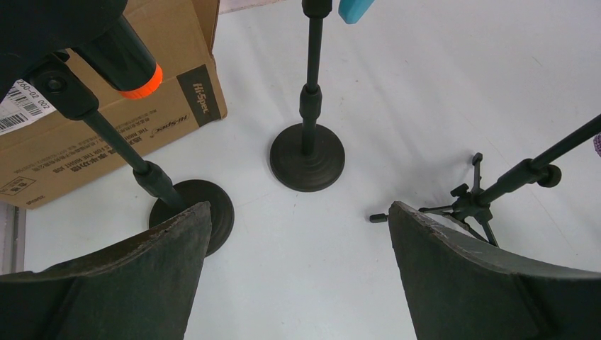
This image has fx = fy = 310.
<question>How far past the fingertips, in the pointing direction, is the cardboard box @ (55, 155)?</question>
<answer>6.2 in</answer>
<question>How far do I need to slide sideways to line up with the black round-base stand @ (197, 190)?</question>
<answer>5.5 in left</answer>
<question>how far ahead of the gripper tips is the tripod stand @ (535, 170) along its axis</question>
<answer>3.6 in</answer>
<question>Along the viewing direction, how far away is the black round-base stand @ (197, 190)?</question>
<answer>16.1 in</answer>
